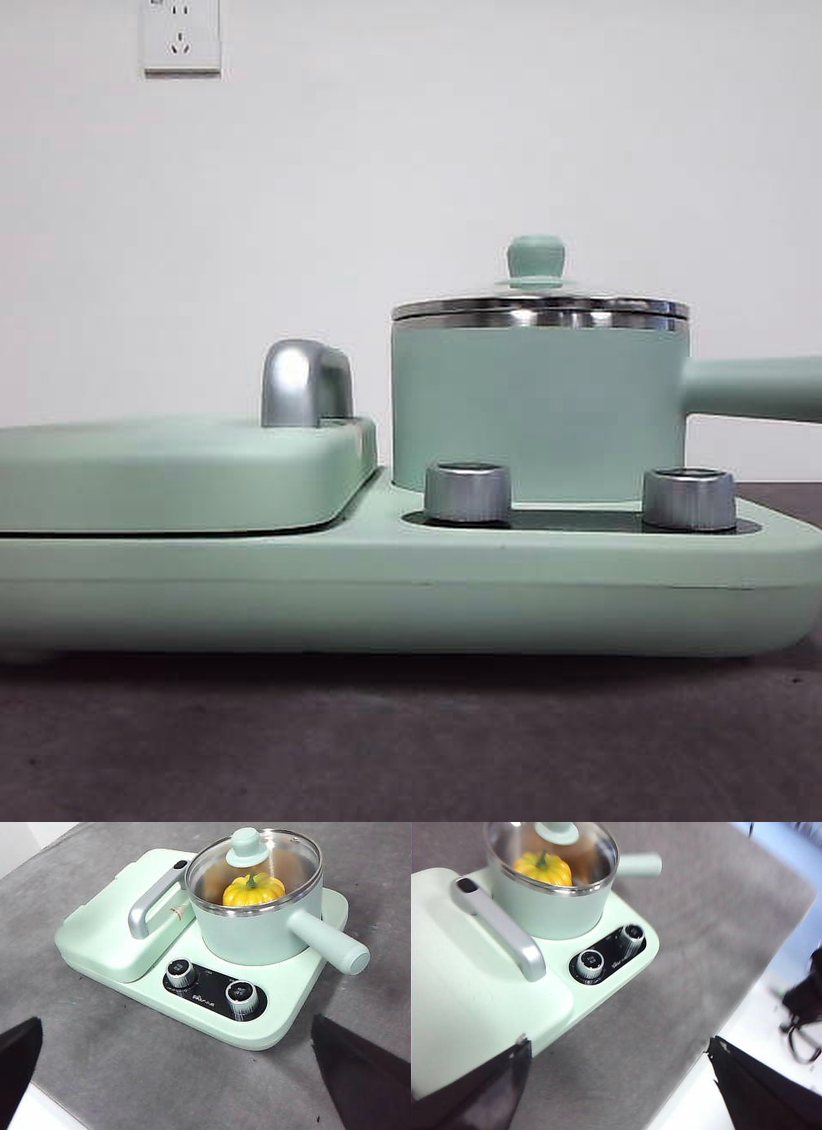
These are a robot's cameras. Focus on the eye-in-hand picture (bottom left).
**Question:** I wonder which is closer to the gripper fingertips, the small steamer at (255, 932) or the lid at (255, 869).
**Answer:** small steamer

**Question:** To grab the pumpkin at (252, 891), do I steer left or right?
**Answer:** right

